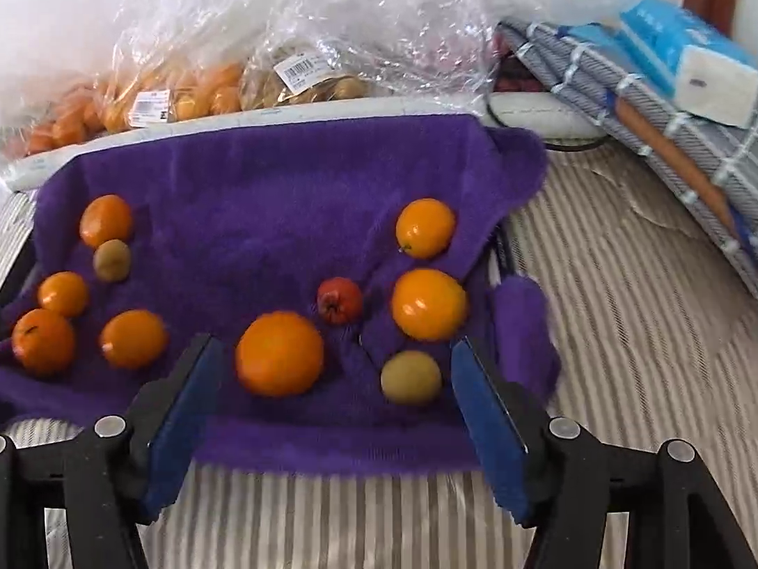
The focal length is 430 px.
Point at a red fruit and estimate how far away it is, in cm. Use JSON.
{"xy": [337, 297], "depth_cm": 20.8}
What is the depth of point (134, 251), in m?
0.274
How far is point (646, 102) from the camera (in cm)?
20.7
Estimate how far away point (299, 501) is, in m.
0.165
